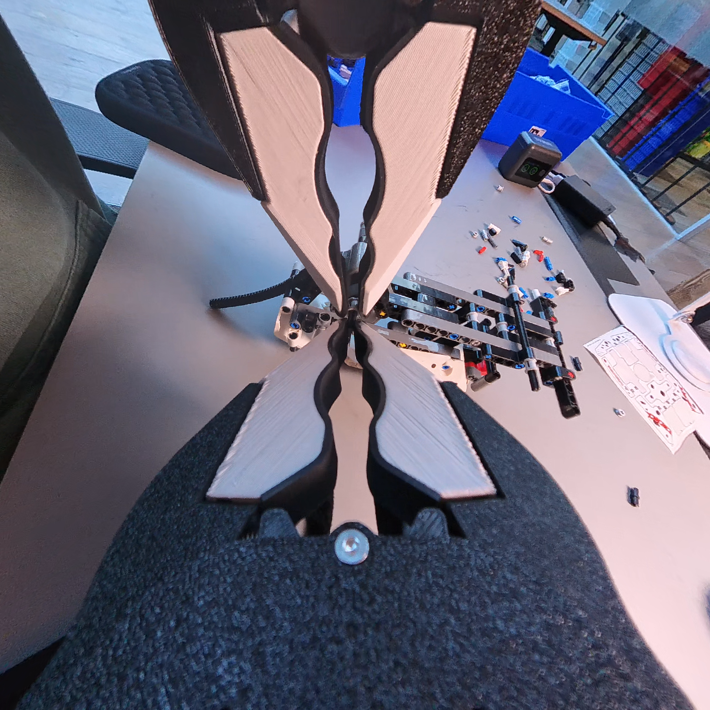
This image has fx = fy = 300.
1. Estimate depth: the surface at (368, 49). Answer in millimeters. Roughly is fine. Tell me briefly.
Close to 90 millimetres.
2. What's the camera's distance to the black-and-grey beam chassis at (472, 326), in millimeters? Roughly is fine. Tell me briefly.
Close to 197 millimetres.
3. From the camera's point of view, which is nearer: the surface at (680, 33) or the surface at (311, 439)? Tell me briefly.
The surface at (311, 439), I think.
4. Of the surface at (110, 306) and the surface at (23, 381), is the latter farther from the camera?
no
5. farther from camera: the surface at (374, 142) or the surface at (616, 256)? Tell me briefly.
It's the surface at (616, 256).
6. How far off is the surface at (680, 33) from the surface at (23, 381), in millimeters? Roughly is fine. Tell me briefly.
Close to 5881 millimetres.
